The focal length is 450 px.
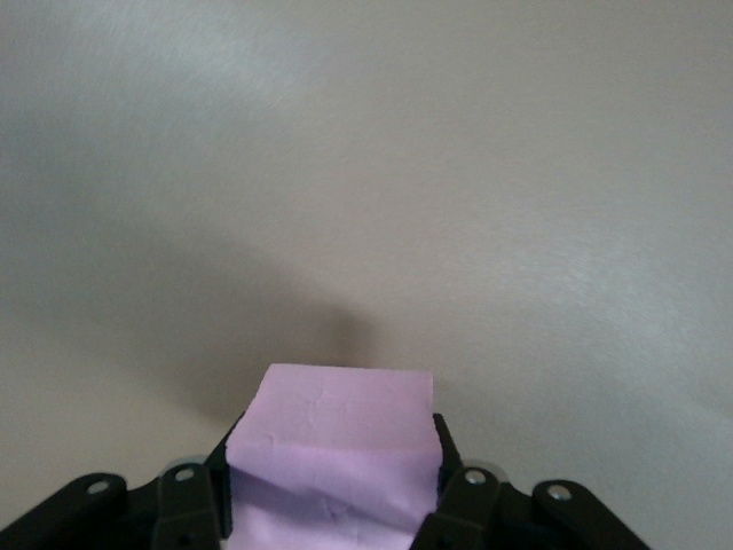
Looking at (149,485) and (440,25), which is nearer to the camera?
(149,485)

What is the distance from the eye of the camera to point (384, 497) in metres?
0.122

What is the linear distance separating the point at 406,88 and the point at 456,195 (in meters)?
0.053

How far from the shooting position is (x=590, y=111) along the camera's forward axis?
0.659 ft

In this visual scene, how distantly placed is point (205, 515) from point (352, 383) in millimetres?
74

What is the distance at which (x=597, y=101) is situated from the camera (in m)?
0.200

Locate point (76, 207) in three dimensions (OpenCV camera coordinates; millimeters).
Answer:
(-141, -34, 211)

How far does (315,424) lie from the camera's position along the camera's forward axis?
131 millimetres

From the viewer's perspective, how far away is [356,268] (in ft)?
0.701

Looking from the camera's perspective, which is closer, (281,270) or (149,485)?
(149,485)

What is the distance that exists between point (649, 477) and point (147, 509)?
0.787 ft

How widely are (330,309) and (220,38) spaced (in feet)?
0.438

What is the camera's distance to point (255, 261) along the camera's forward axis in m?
0.214

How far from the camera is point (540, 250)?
21.1 centimetres

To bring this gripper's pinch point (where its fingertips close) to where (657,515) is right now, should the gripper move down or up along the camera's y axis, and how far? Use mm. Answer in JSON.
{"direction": "down", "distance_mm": 62}

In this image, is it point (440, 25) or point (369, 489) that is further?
point (440, 25)

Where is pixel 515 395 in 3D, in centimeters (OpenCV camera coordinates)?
(7.4, 5.8, 22.3)

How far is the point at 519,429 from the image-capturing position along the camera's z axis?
22.6cm

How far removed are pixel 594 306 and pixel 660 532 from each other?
0.131m

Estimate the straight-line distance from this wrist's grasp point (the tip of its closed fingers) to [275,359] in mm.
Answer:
72

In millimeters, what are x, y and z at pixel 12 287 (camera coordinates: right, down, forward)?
(-177, 3, 217)

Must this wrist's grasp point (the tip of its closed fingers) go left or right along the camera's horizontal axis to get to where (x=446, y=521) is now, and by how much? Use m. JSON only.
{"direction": "right", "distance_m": 0.026}

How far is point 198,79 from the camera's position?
0.201 m

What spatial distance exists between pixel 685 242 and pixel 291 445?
0.667ft

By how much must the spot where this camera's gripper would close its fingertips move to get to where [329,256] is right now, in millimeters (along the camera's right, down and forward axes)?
(-9, -74, 49)
